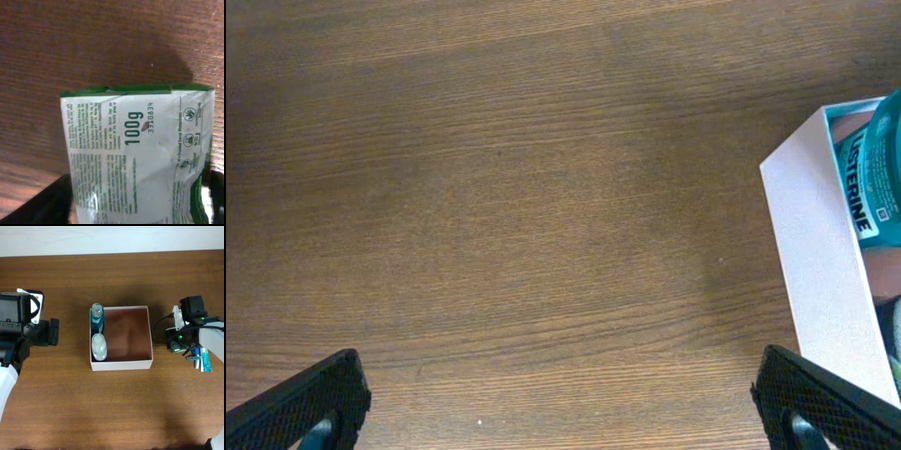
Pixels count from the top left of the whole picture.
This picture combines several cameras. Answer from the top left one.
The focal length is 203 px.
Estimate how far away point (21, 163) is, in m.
0.10
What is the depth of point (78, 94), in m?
0.07
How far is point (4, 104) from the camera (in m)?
0.10
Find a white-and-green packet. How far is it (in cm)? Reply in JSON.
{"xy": [136, 143], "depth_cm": 6.6}
